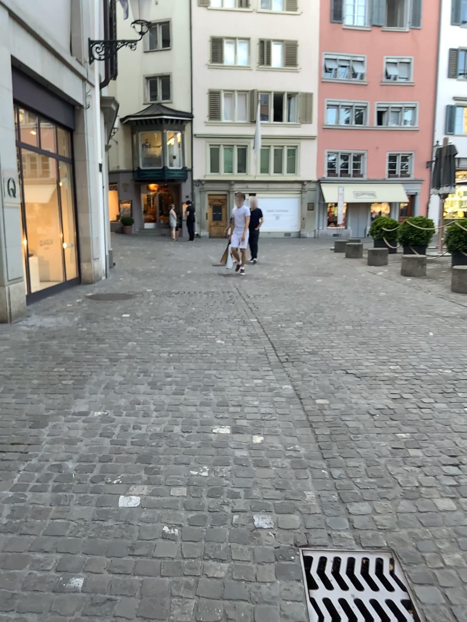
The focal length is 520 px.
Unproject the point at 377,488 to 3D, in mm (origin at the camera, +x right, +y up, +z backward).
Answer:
(706, -901, -2547)

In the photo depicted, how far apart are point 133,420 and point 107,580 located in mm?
1443

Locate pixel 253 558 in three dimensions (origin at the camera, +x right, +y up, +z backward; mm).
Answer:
(80, -996, -2037)

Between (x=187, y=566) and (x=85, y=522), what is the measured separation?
513 millimetres

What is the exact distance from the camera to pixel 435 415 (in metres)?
3.38

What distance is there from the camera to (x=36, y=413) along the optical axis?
3373 millimetres

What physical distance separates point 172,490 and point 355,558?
0.88 metres

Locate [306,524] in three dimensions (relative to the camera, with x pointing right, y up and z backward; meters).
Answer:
(0.32, -0.96, -2.27)

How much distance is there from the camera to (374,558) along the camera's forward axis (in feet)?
6.81

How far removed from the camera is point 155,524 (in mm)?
2217

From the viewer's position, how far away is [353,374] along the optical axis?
4.26 m

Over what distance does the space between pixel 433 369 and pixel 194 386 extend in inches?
78.3

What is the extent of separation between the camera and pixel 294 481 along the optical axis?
262 centimetres

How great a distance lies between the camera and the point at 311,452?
2928 mm

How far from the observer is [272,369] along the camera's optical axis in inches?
173

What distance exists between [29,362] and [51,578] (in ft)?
9.18

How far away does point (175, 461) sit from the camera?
9.09ft
